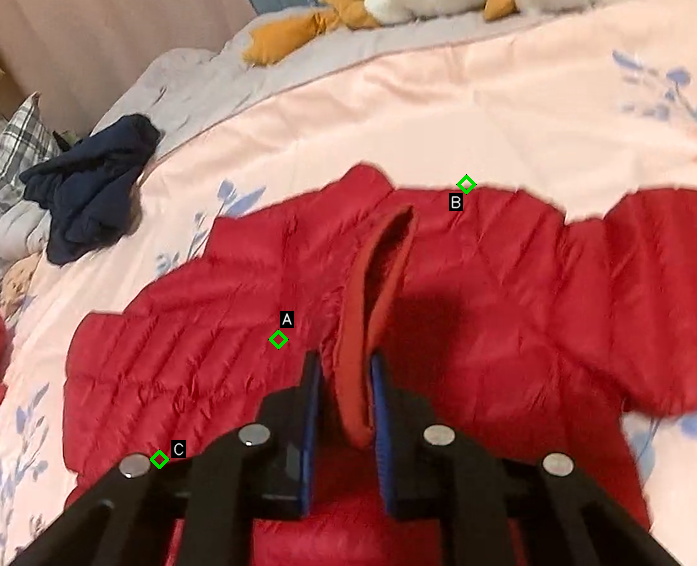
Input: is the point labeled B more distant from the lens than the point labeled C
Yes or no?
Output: Yes.
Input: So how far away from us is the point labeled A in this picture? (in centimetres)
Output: 28.5
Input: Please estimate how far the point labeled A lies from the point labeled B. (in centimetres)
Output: 21.3
